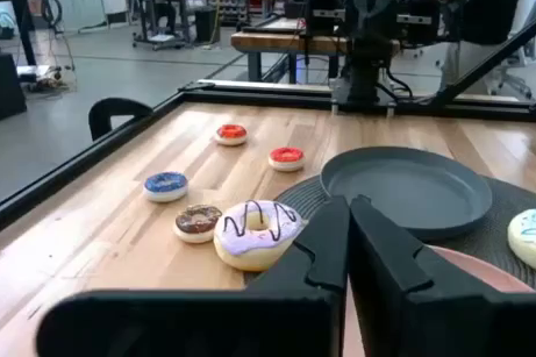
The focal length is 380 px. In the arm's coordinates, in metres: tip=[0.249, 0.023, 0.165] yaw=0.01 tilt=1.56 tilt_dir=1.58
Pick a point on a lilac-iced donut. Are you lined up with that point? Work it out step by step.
Lilac-iced donut: at (257, 229)
Spot straight below the gripper: below the image
Offset right in the image: about -0.063 m
Offset up in the image: about 0.202 m
Image right, in the arm's axes = (cos(yaw), sin(yaw)) = (cos(0.01), sin(0.01)) = (1.000, 0.010)
Image up, in the arm's axes = (-sin(yaw), cos(yaw)) = (-0.010, 1.000)
Move = offset right * image right + offset up * image up = -0.063 * (1.000, 0.010) + 0.202 * (-0.010, 1.000) = (-0.065, 0.201) m
Goal = tip + move = (0.249, 0.023) + (-0.065, 0.201) = (0.184, 0.224) m
Distance to move = sqrt((-0.065)^2 + 0.201^2) = 0.211 m
Lined up (within 0.02 m)? 0.211 >= 0.02, so no
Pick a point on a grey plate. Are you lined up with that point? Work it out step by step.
Grey plate: at (427, 192)
Spot straight below the gripper: below the image
Offset right in the image: about 0.126 m
Offset up in the image: about 0.318 m
Image right, in the arm's axes = (cos(yaw), sin(yaw)) = (cos(0.01), sin(0.01)) = (1.000, 0.010)
Image up, in the arm's axes = (-sin(yaw), cos(yaw)) = (-0.010, 1.000)
Move = offset right * image right + offset up * image up = 0.126 * (1.000, 0.010) + 0.318 * (-0.010, 1.000) = (0.123, 0.319) m
Goal = tip + move = (0.249, 0.023) + (0.123, 0.319) = (0.372, 0.342) m
Distance to move = sqrt(0.123^2 + 0.319^2) = 0.342 m
Lined up (within 0.02 m)? 0.342 >= 0.02, so no
